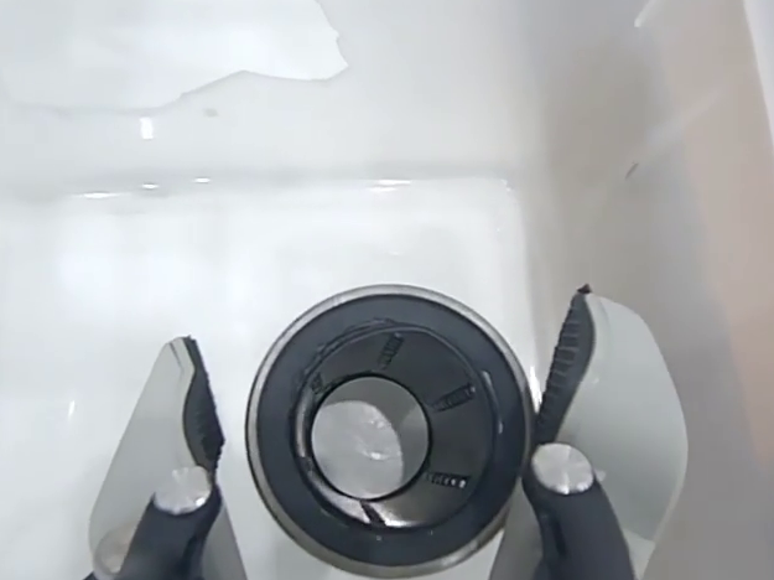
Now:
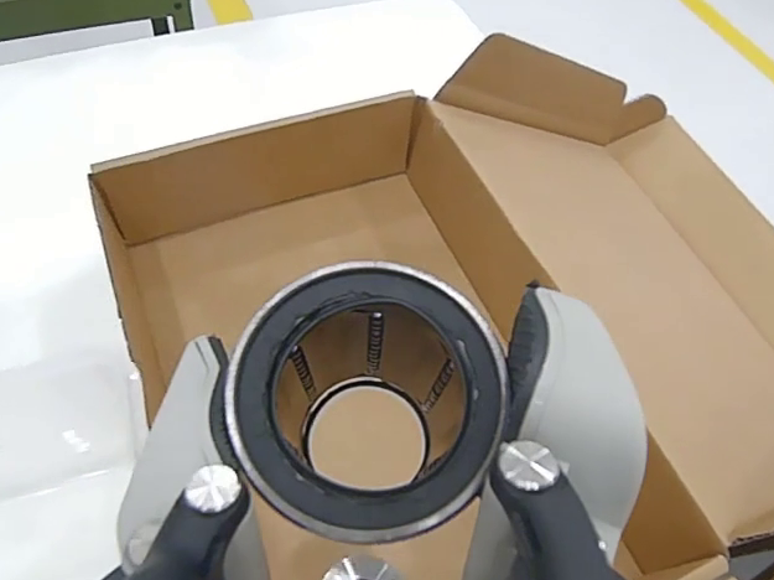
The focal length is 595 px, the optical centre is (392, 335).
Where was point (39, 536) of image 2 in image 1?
[331, 259]
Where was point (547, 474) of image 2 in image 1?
moved
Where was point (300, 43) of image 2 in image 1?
out of view
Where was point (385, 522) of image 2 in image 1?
moved
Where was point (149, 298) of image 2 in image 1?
out of view
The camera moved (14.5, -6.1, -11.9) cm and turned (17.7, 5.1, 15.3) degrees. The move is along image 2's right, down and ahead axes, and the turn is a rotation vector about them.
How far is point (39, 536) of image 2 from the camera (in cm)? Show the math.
Same point in image 1: (331, 259)
Lens distortion: small
Without the rotation = (331, 259) rotated by (-17.7, -5.1, -15.3) degrees = (282, 469)
Parallax in x = 282 - 39 = 243 px
Pixels from centre = 282 - 392 = -110 px
Depth = (focal length * move right - pixels from centre * move ahead) / parallax = (595 * 14.5 - (-110) * (-11.9)) / 243 = (8627.5 - 1309) / 243 = 7318.5 / 243 = 30.1 cm
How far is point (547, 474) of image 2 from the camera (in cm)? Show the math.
Same point in image 1: it moved, so can't triangulate
Depth ~ 8.8 cm
